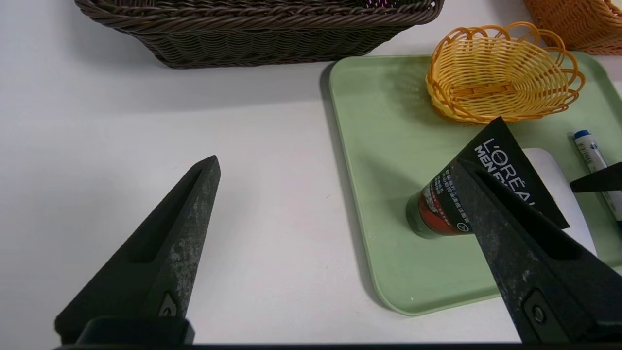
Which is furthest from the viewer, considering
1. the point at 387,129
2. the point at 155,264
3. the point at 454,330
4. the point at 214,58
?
the point at 387,129

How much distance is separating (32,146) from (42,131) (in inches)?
0.64

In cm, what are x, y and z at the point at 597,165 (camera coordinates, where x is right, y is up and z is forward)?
(32.6, 1.3, 35.2)

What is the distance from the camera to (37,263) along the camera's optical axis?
0.796ft

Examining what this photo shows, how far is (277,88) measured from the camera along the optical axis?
0.333 metres

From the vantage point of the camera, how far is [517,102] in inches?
14.05

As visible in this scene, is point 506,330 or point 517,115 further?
point 517,115

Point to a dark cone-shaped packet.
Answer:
(452, 204)

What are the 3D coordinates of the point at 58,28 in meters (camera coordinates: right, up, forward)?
(-0.256, 0.151, 0.315)

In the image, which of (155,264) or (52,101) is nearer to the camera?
(155,264)

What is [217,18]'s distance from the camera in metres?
0.228

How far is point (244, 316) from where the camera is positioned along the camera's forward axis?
0.833ft

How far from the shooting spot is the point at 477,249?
12.04 inches

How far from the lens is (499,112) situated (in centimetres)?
34.3

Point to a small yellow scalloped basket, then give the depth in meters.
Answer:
[501, 73], 0.372 meters

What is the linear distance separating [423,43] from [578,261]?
1.242 feet

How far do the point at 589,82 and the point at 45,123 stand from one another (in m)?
0.633

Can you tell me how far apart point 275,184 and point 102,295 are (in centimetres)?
23.1

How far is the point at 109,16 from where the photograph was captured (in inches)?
8.37
